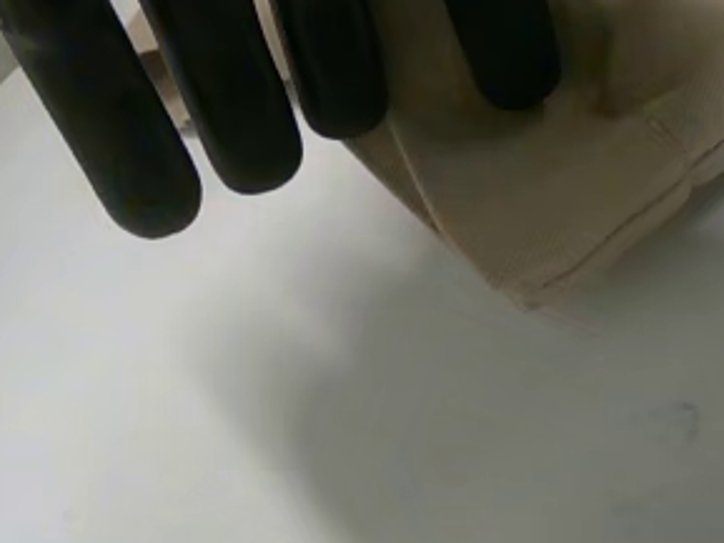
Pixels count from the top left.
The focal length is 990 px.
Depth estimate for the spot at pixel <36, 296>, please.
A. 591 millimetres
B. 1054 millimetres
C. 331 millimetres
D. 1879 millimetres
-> C. 331 millimetres
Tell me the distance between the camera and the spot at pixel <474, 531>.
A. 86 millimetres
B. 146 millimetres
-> B. 146 millimetres
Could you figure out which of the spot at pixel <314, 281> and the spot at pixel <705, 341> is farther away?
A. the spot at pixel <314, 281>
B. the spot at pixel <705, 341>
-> A. the spot at pixel <314, 281>
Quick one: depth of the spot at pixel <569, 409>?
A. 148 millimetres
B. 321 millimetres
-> A. 148 millimetres
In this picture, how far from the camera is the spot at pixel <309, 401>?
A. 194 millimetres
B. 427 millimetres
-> A. 194 millimetres
